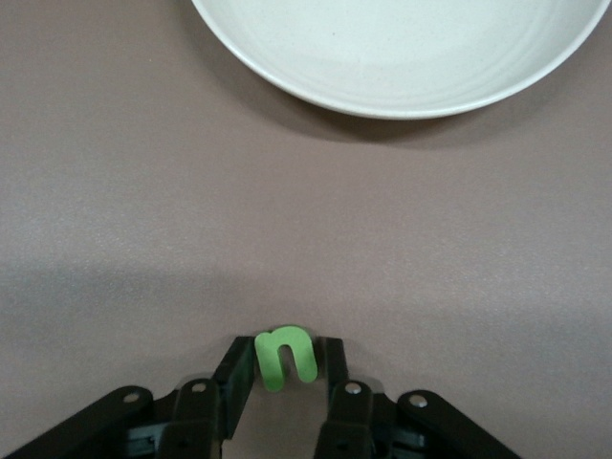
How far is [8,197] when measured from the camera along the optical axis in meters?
0.167

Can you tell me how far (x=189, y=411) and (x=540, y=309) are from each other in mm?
146

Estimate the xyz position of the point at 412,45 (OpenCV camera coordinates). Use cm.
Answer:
(4.9, -8.9, 17.5)

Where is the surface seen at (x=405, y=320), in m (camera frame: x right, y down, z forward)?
(0.041, 0.037, 0.158)

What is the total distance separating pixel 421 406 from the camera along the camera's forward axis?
0.107 meters

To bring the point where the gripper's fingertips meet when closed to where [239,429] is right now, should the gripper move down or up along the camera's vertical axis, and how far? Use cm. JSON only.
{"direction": "down", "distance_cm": 1.9}

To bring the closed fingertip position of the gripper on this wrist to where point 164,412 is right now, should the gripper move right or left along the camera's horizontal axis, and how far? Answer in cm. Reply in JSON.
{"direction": "left", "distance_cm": 3.4}

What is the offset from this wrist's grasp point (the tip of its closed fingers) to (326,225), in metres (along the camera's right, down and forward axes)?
(0.018, -0.066, 0.000)

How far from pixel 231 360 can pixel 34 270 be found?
0.100 meters

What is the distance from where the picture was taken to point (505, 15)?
0.174 metres

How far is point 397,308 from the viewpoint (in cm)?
15.9

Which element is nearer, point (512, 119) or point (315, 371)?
point (315, 371)

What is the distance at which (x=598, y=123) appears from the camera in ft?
0.560

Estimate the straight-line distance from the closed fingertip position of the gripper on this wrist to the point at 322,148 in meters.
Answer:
0.103

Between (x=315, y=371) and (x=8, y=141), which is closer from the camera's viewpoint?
(x=315, y=371)

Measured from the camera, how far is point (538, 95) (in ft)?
0.567

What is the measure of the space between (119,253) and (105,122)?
0.063 m

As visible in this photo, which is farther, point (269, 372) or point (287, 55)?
point (287, 55)

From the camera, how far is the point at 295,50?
0.563ft

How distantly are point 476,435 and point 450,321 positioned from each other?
6.8 centimetres

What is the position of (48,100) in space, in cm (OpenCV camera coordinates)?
(-12.4, -6.3, 17.4)

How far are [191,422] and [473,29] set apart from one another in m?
0.199

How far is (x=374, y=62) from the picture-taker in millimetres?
173

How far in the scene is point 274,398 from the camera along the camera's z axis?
15.4 centimetres

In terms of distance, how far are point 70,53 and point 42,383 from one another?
15.3 centimetres
